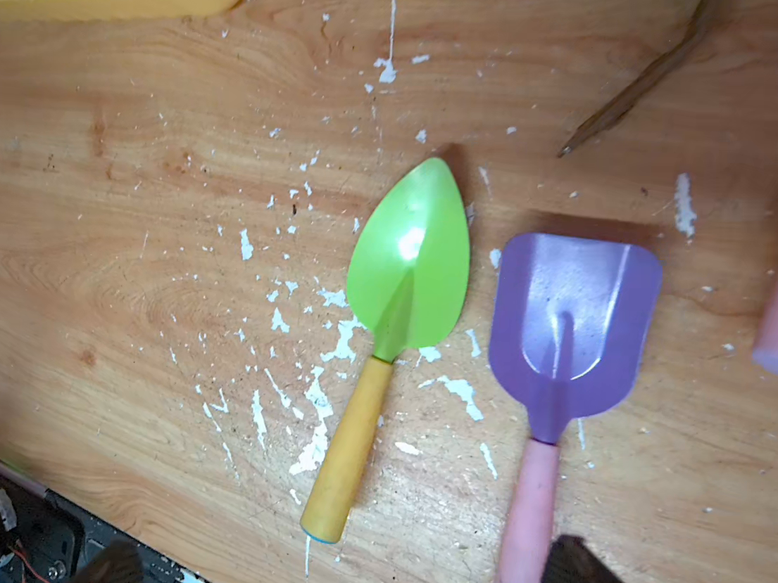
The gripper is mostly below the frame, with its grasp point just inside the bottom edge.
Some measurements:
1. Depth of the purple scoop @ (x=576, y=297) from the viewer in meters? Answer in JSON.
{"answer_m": 0.241}
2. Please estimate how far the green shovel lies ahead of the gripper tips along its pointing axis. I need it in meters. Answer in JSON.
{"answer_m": 0.199}
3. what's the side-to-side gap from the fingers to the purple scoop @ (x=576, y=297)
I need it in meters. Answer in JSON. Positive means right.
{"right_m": 0.117}
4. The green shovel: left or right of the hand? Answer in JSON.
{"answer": "right"}
